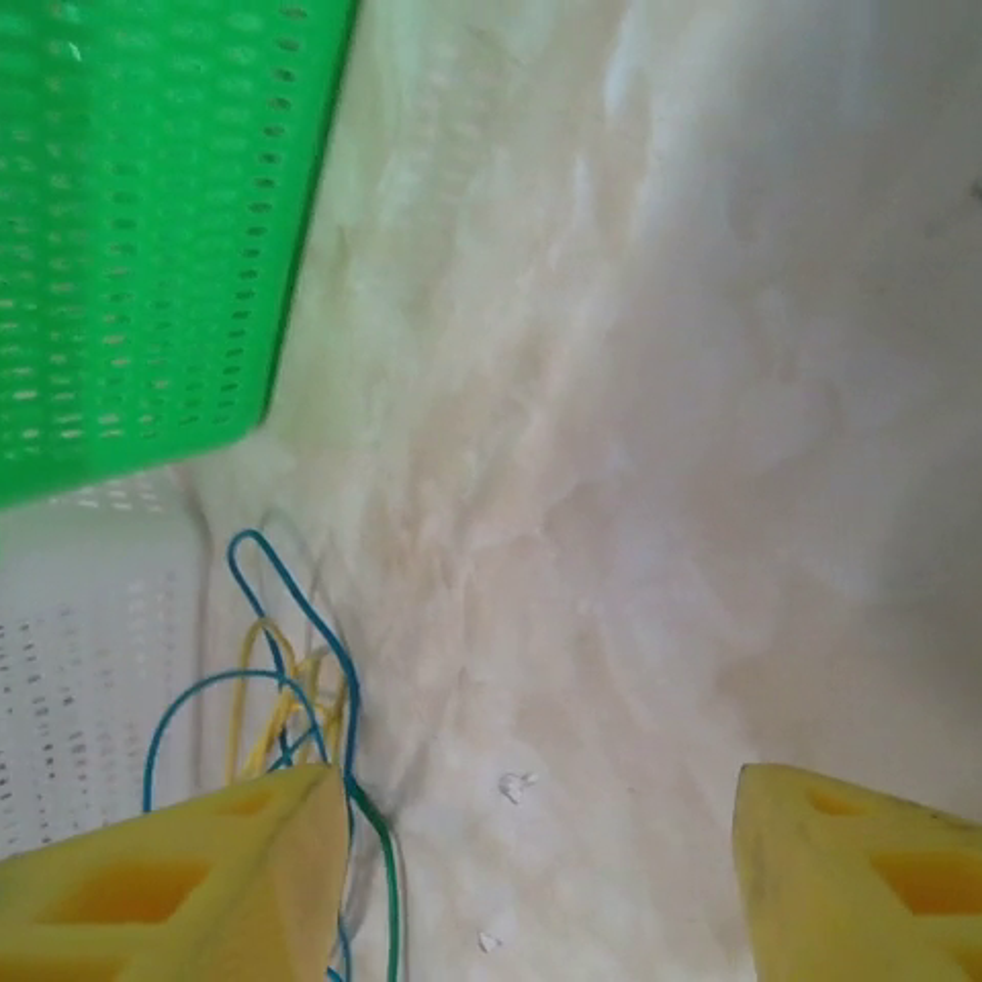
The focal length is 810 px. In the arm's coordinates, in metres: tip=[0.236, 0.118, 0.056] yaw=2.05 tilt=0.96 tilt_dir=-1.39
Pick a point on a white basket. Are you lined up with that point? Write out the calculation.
White basket: pixel (66, 643)
Spot straight below the gripper: (798, 694)
Offset right in the image ≈ -0.300 m
Offset up in the image ≈ -0.073 m (measured in the arm's xy plane; from this camera angle, the point appears above the landing spot)
Image right, in the arm's axes = (cos(yaw), sin(yaw)) = (cos(2.05), sin(2.05)) = (-0.461, 0.887)
Image up, in the arm's axes = (-sin(yaw), cos(yaw)) = (-0.887, -0.461)
Move = offset right * image right + offset up * image up = -0.300 * (-0.461, 0.887) + (-0.073) * (-0.887, -0.461) = (0.203, -0.232) m
Goal = tip + move = (0.236, 0.118) + (0.203, -0.232) = (0.439, -0.114) m
Distance to move = sqrt(0.203^2 + (-0.232)^2) = 0.308 m
Lined up (within 0.02 m)? 0.308 >= 0.02, so no
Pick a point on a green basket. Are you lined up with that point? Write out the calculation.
Green basket: pixel (107, 158)
Spot straight below the gripper: (798, 694)
Offset right in the image ≈ -0.146 m
Offset up in the image ≈ 0.093 m
Image right, in the arm's axes = (cos(yaw), sin(yaw)) = (cos(2.05), sin(2.05)) = (-0.461, 0.887)
Image up, in the arm's axes = (-sin(yaw), cos(yaw)) = (-0.887, -0.461)
Move = offset right * image right + offset up * image up = -0.146 * (-0.461, 0.887) + 0.093 * (-0.887, -0.461) = (-0.015, -0.172) m
Goal = tip + move = (0.236, 0.118) + (-0.015, -0.172) = (0.221, -0.054) m
Distance to move = sqrt((-0.015)^2 + (-0.172)^2) = 0.173 m
Lined up (within 0.02 m)? 0.173 >= 0.02, so no
